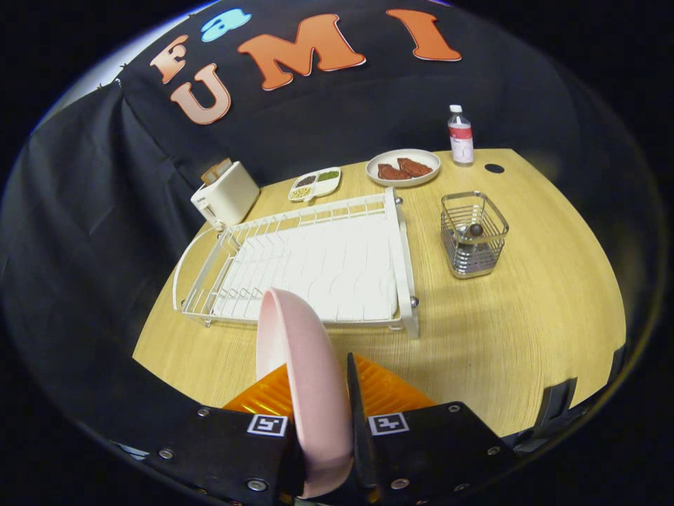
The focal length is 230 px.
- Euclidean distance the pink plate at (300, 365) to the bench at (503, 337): 26.5 centimeters
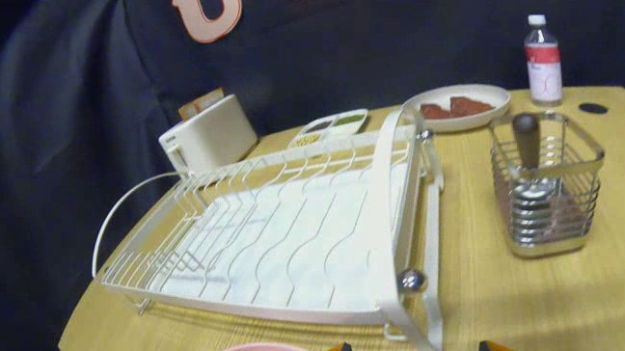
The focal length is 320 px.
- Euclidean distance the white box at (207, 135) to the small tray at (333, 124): 25.6 centimeters
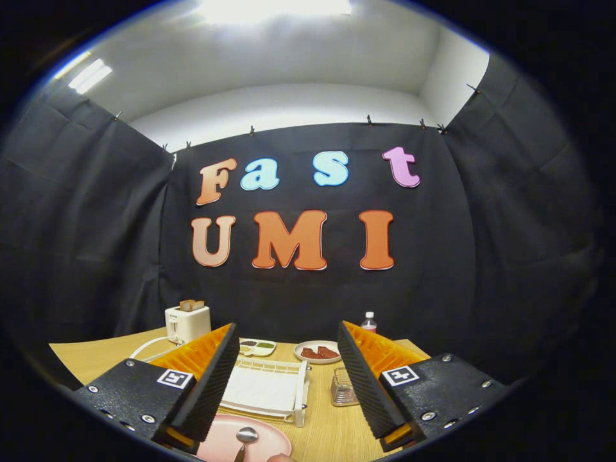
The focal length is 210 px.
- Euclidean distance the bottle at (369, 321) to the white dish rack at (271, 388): 41.7 centimeters
